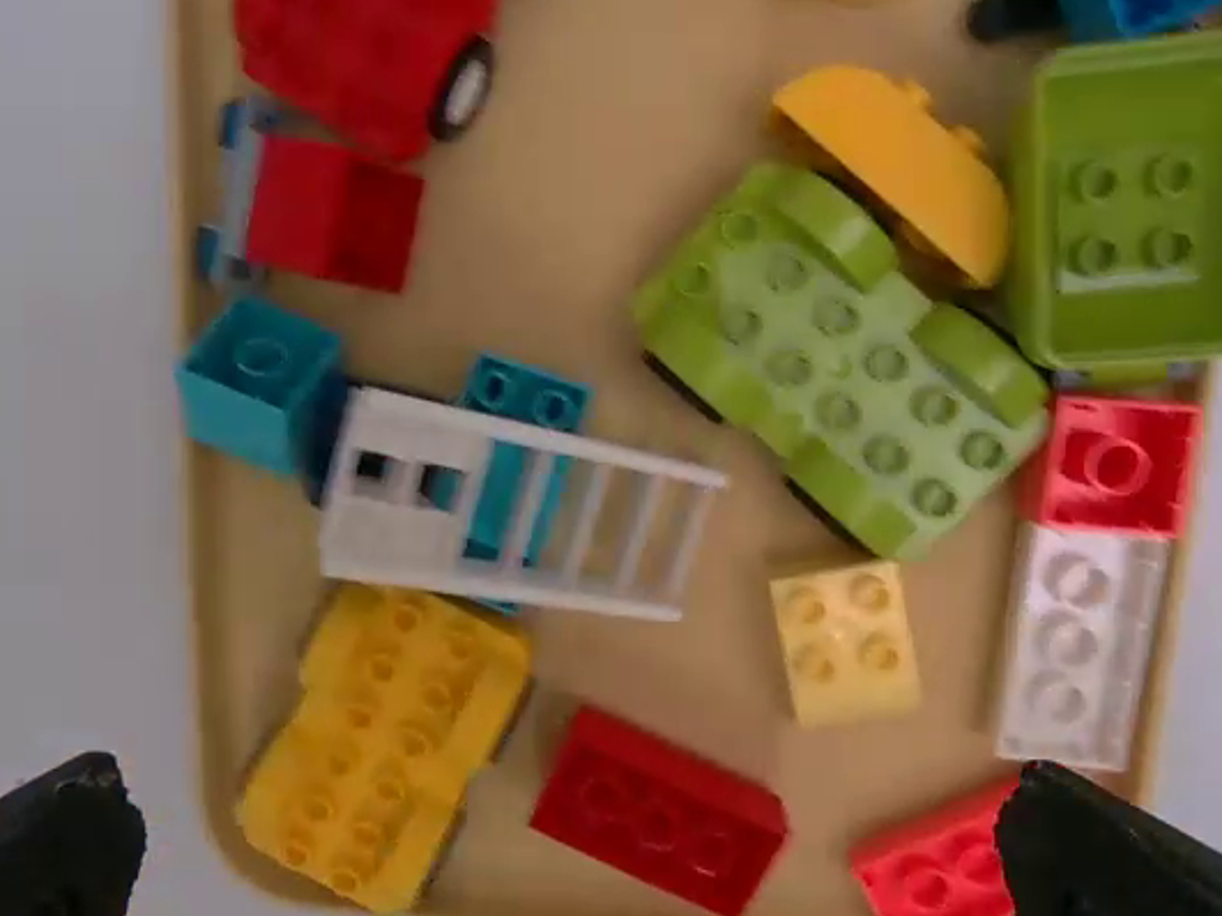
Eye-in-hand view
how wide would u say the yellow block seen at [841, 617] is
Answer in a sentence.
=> The yellow block seen at [841, 617] has a width of 33 mm.
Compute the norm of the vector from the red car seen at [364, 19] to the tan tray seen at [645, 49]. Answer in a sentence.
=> The direct distance between the red car seen at [364, 19] and the tan tray seen at [645, 49] works out to 72 mm.
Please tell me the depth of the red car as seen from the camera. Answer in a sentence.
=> The red car lies at roughly 219 mm from the camera.
